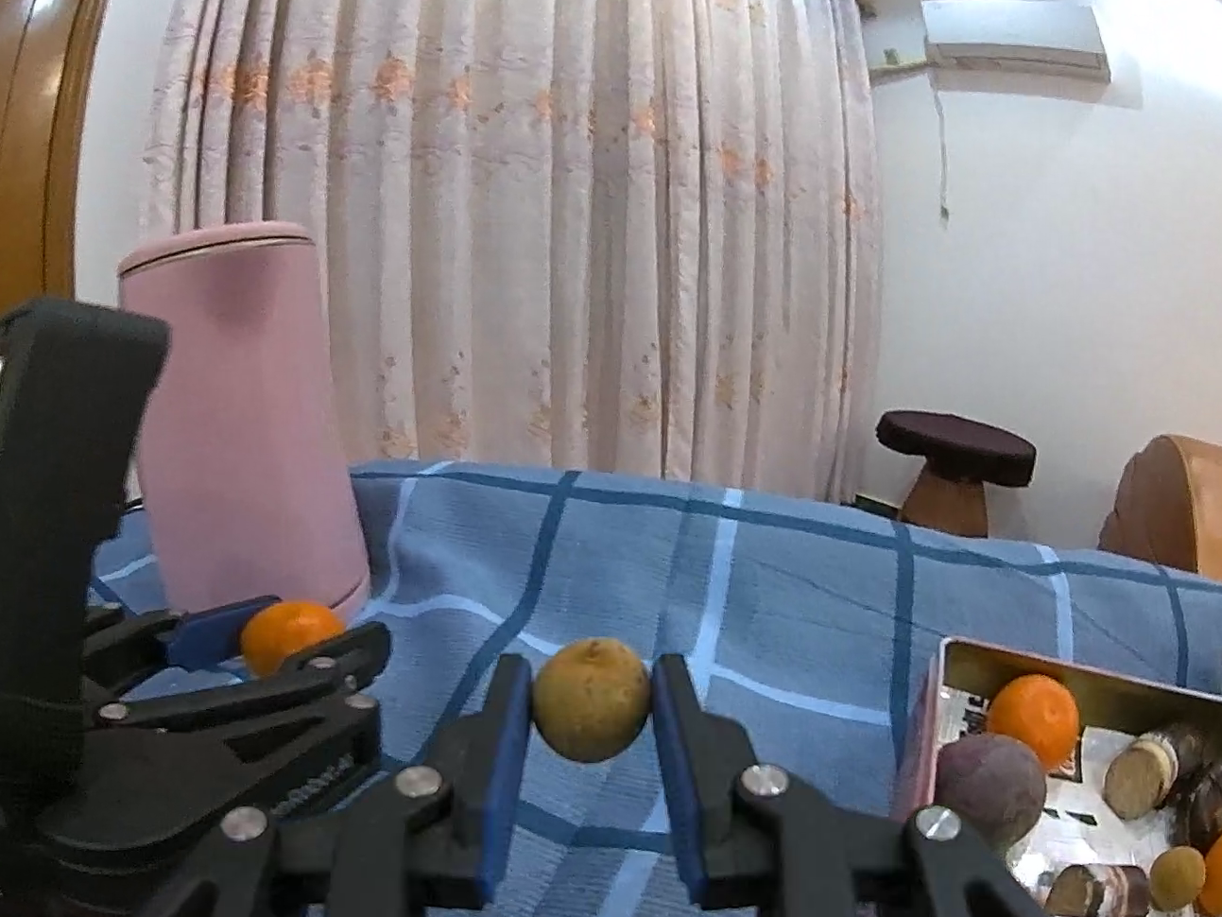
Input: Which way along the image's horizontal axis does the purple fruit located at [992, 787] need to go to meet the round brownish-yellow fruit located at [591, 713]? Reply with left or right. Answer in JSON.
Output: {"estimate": "left"}
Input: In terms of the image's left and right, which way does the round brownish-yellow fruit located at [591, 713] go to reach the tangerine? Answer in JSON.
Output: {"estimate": "right"}
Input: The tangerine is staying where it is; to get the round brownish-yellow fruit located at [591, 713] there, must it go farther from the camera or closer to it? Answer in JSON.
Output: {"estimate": "farther"}
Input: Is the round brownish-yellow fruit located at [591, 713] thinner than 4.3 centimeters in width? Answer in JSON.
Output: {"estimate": true}
